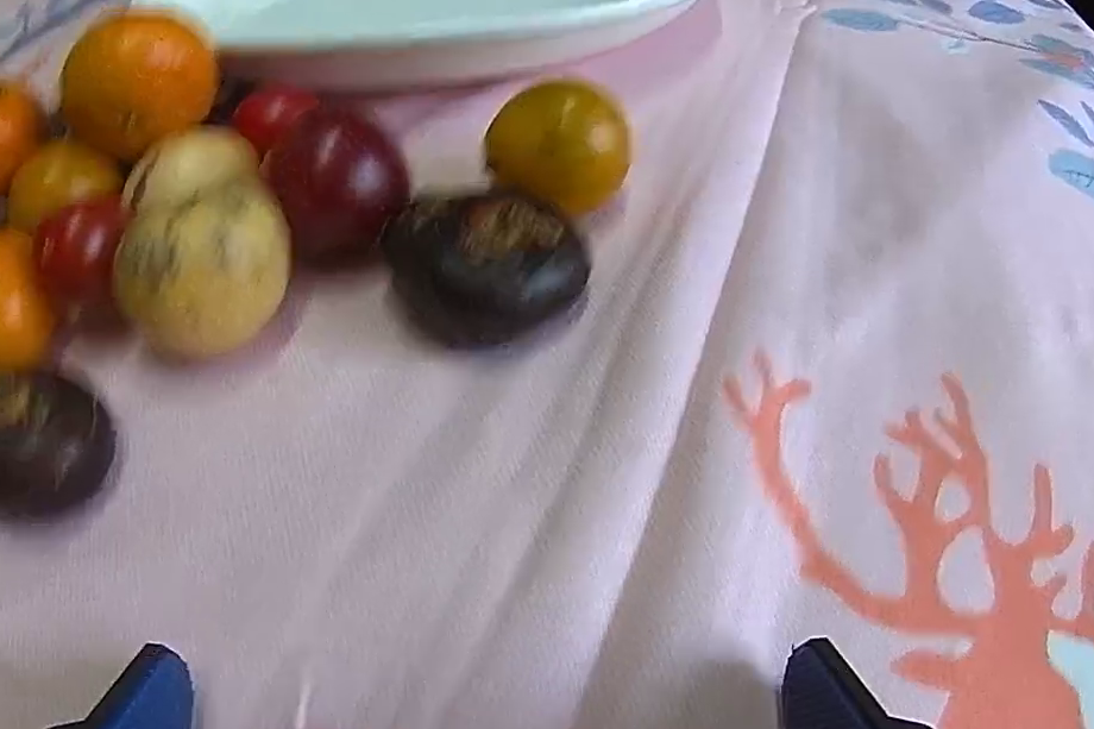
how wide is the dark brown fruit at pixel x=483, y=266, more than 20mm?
Yes

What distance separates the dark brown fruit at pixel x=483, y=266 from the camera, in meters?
0.153

